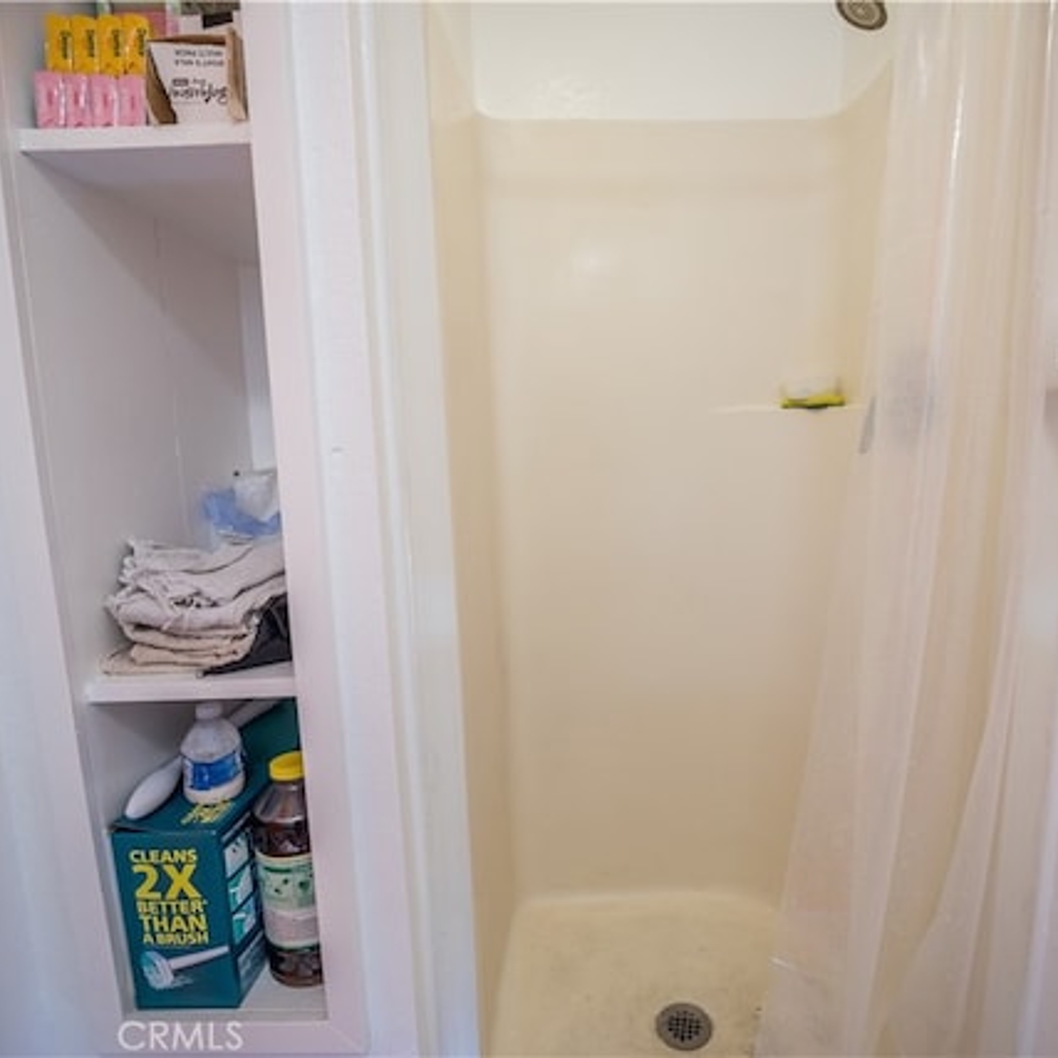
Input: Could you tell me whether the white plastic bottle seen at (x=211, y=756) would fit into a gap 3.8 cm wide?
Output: no
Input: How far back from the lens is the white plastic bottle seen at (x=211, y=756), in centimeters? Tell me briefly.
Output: Estimated at 80.3 cm.
